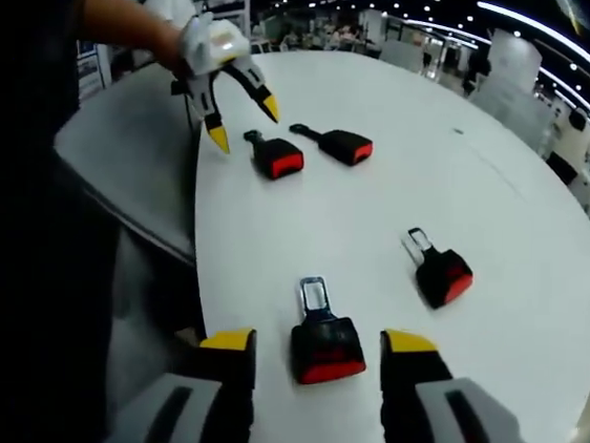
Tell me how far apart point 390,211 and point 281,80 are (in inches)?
25.83

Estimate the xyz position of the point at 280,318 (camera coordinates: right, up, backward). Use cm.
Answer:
(-1.3, -8.2, -17.6)

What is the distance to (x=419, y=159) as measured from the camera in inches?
12.98

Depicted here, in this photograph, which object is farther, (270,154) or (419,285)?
(270,154)

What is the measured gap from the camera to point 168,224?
0.219 meters

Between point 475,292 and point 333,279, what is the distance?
16.4 centimetres

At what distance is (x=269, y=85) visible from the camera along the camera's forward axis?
620 mm

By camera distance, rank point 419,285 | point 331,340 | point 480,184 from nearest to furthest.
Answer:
point 331,340, point 419,285, point 480,184

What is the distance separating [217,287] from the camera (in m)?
0.196

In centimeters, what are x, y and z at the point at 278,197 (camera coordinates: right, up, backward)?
(-2.0, 2.9, -27.0)

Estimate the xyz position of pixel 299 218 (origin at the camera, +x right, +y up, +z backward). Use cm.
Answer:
(0.5, 0.3, -24.7)

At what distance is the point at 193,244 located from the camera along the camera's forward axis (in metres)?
0.239

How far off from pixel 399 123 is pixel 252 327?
0.485 metres

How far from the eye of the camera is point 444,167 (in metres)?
0.319

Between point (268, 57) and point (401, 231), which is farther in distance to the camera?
point (268, 57)

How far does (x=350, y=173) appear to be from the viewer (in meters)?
0.297

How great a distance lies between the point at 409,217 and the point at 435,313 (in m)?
0.120

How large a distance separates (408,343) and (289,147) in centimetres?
26.7

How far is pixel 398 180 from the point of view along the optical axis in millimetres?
290

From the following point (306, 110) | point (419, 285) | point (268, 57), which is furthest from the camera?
point (268, 57)

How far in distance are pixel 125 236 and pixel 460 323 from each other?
1.110ft

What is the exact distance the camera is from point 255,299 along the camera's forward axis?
0.188 meters

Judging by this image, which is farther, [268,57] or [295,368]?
[268,57]
